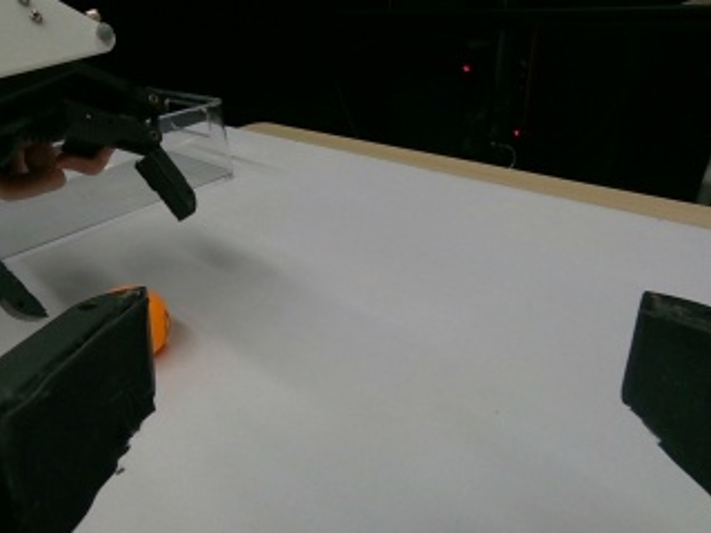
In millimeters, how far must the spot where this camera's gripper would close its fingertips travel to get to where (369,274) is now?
210

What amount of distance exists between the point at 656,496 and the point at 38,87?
315 millimetres

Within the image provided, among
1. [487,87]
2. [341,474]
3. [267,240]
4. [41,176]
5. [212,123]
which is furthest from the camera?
[487,87]

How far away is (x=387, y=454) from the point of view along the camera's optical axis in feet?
0.655

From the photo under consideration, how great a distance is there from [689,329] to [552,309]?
210 millimetres

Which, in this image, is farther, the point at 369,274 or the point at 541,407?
the point at 369,274

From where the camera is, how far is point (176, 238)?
385 millimetres

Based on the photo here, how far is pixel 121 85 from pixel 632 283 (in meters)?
0.316

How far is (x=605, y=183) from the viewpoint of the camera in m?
1.343

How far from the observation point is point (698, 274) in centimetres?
30.0

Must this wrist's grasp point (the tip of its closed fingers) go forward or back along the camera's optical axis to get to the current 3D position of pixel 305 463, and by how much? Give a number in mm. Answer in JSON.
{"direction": "forward", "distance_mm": 85}

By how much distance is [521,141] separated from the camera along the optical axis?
160.4cm

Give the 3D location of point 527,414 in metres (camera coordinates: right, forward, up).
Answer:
(0.076, 0.214, -0.065)

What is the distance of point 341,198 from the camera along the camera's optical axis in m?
0.434

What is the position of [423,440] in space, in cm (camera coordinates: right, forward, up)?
(2.8, 20.5, -7.4)

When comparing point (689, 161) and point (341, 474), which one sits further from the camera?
point (689, 161)

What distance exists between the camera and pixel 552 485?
0.184 meters

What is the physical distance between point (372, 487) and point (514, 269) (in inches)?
7.14

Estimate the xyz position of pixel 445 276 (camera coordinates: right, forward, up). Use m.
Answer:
(0.058, 0.314, -0.006)

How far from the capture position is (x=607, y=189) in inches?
18.11

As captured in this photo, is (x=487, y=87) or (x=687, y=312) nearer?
(x=687, y=312)

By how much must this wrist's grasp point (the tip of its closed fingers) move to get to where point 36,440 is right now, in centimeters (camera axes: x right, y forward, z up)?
(-4.2, -5.8, -1.4)

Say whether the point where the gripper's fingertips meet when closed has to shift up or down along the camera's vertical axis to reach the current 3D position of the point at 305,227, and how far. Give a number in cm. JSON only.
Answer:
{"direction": "up", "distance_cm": 3.8}

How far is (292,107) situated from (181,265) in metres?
1.132

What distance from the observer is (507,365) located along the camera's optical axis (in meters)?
0.241

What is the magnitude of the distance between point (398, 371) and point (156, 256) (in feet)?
0.712

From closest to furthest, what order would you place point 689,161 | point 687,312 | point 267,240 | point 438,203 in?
point 687,312, point 267,240, point 438,203, point 689,161
